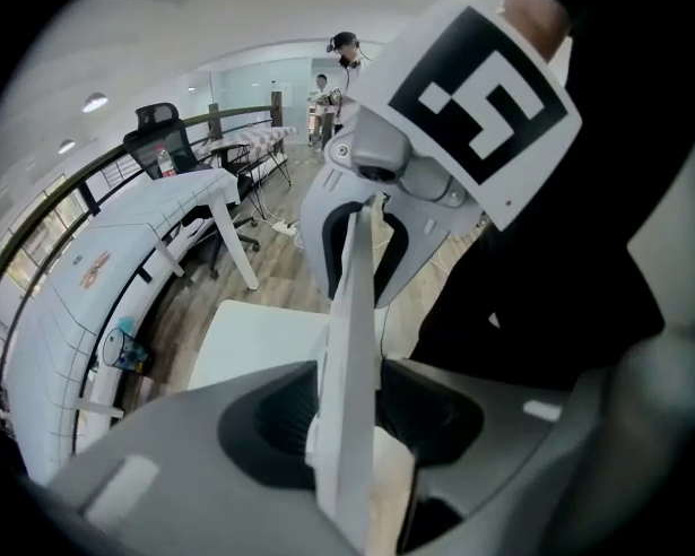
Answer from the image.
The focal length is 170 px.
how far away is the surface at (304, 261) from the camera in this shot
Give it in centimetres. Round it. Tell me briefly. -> Roughly 121 cm.
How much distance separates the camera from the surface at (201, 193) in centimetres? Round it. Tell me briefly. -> Roughly 44 cm.
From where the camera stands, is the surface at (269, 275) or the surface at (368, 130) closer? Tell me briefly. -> Should be the surface at (368, 130).
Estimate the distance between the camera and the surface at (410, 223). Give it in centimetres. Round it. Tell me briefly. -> Close to 12 cm.
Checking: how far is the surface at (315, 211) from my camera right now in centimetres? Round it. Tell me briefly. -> 12 cm or so.
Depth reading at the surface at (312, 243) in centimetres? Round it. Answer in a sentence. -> The camera is 13 cm from the surface at (312, 243).
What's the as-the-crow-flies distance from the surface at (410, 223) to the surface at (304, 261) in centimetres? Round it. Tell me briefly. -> Just about 115 cm.
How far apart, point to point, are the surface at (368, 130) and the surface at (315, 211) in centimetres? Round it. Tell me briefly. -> Looks like 7 cm.
